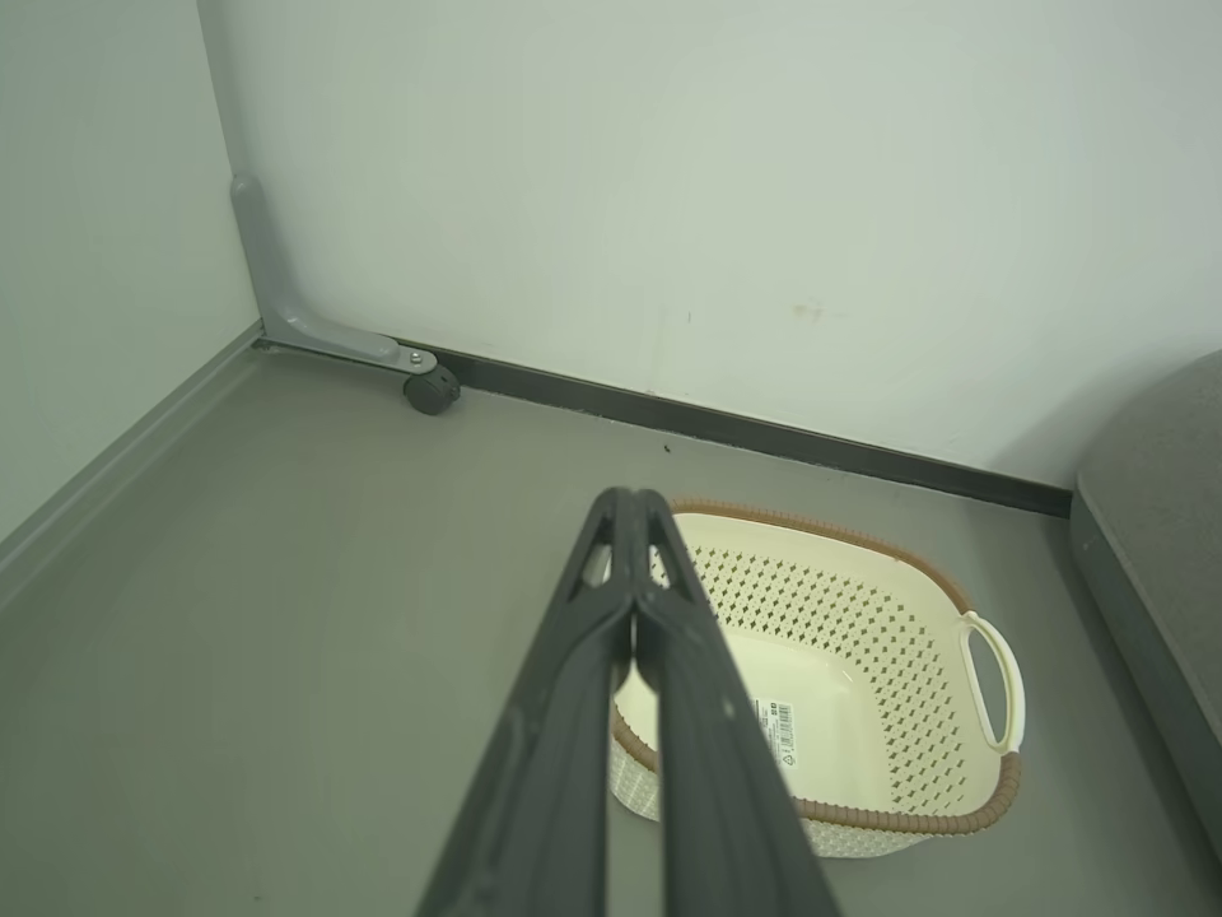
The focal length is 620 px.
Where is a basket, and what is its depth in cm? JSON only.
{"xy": [847, 622], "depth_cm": 58.4}
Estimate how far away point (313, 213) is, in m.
0.684
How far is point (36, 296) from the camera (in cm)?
44.5
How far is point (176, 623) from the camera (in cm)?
52.6
